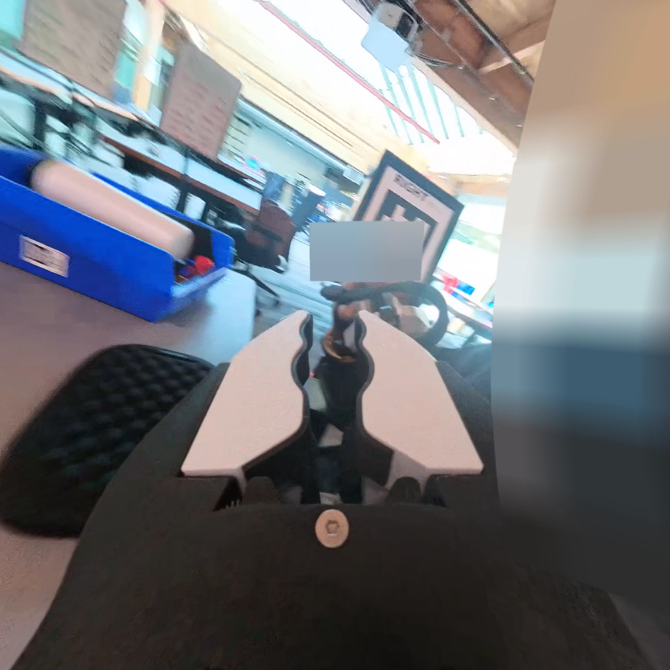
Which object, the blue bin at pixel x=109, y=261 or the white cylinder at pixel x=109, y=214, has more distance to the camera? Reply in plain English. Comparing how far the blue bin at pixel x=109, y=261 and the white cylinder at pixel x=109, y=214 are from the camera, the farther is the white cylinder.
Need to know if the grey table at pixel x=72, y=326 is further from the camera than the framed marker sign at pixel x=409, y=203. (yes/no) no
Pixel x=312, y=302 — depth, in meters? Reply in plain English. Judging by eye, pixel x=312, y=302 is 3.054 m from the camera.
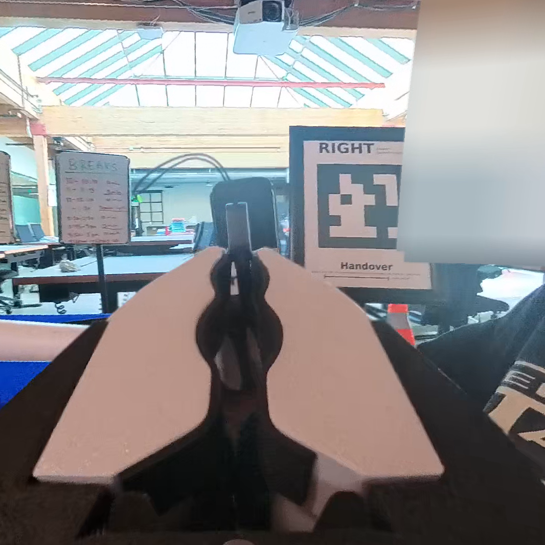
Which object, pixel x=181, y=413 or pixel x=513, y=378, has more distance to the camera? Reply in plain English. Comparing how far pixel x=181, y=413 and pixel x=513, y=378 are from the camera, the farther is pixel x=513, y=378.
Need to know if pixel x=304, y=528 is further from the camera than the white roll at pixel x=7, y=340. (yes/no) no
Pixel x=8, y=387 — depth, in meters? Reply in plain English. Judging by eye, pixel x=8, y=387 is 0.366 m from the camera.
